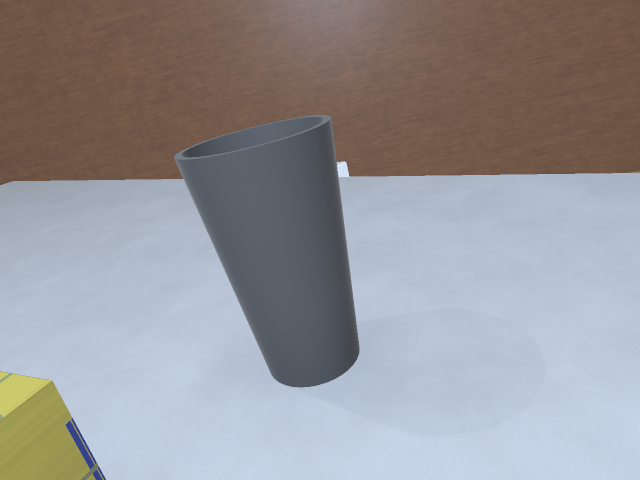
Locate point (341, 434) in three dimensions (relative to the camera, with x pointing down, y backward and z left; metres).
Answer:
(0.076, -0.179, -0.008)

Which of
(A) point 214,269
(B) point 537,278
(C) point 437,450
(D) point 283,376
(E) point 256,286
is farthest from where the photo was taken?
(A) point 214,269

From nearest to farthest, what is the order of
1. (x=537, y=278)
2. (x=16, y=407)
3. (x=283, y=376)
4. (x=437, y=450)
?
1. (x=16, y=407)
2. (x=437, y=450)
3. (x=283, y=376)
4. (x=537, y=278)

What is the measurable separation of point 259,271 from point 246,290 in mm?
14

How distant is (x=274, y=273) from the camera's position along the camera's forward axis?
0.18 m

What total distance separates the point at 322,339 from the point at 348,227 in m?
0.20

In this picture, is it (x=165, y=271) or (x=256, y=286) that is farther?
(x=165, y=271)

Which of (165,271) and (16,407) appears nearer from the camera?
(16,407)

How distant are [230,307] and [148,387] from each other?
7.6 centimetres

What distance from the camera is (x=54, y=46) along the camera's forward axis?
9.214ft

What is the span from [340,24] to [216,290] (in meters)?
2.64

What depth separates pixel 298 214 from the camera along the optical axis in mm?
174

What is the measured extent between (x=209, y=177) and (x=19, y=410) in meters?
0.09

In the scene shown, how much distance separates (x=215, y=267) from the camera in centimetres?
37.0

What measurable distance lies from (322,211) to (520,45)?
2893mm

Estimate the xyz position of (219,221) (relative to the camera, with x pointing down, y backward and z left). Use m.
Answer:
(-0.007, -0.177, 0.039)

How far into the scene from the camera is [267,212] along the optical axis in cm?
17.0

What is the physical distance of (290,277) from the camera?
0.18 m

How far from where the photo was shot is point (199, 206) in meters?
0.18

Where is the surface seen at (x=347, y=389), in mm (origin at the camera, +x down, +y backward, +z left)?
(66, -202, -12)

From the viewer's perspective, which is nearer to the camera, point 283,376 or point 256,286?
point 256,286

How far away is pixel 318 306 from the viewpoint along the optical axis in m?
0.19

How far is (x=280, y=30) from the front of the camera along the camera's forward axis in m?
2.67
